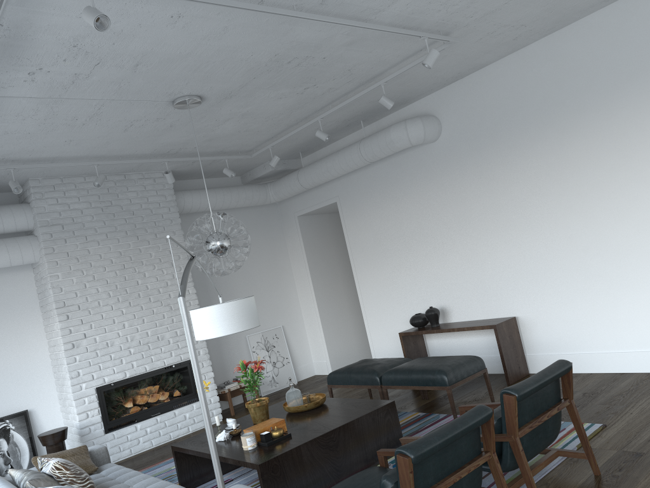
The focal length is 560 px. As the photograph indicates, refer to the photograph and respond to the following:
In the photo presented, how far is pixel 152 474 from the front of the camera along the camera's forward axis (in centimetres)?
532

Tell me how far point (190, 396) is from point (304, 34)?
15.0ft

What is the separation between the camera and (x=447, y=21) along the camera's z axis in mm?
4448

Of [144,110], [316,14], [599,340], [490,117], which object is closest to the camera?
[316,14]

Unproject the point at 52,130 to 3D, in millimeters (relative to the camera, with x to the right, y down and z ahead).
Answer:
(-2350, -977, 4853)

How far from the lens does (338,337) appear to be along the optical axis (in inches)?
341

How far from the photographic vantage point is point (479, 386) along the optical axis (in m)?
5.87

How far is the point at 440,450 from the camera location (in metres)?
2.62

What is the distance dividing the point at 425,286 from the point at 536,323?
1445 millimetres

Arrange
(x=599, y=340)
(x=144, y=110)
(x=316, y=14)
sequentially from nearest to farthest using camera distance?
1. (x=316, y=14)
2. (x=144, y=110)
3. (x=599, y=340)

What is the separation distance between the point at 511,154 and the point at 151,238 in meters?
4.25

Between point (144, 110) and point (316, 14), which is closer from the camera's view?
point (316, 14)

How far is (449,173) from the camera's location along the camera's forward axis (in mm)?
6368

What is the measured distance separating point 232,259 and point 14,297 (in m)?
3.02

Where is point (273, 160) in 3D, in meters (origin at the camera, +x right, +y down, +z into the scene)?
(-0.62, -1.01, 6.82)

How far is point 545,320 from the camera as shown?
5730 millimetres

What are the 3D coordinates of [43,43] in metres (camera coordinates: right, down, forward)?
(-1.69, -1.20, 3.38)

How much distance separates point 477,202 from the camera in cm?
615

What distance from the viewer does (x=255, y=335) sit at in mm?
8175

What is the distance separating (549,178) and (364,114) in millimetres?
2257

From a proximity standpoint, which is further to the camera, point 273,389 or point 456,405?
point 273,389

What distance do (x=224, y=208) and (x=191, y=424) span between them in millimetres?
2878

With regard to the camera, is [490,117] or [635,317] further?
[490,117]
